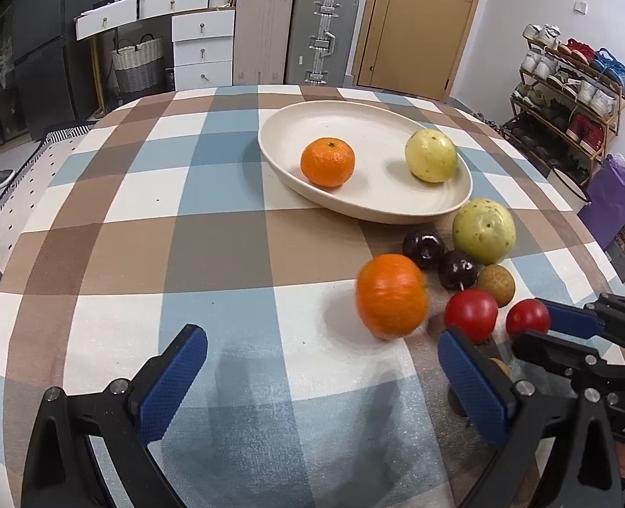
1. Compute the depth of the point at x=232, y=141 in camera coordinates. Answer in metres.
0.256 metres
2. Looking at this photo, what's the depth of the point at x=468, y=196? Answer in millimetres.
194 millimetres
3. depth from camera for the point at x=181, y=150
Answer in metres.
0.238 metres
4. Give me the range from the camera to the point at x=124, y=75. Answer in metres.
1.096 metres
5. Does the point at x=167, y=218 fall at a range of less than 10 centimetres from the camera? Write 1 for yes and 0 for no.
0
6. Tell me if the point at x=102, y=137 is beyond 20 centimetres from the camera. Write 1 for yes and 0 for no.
1
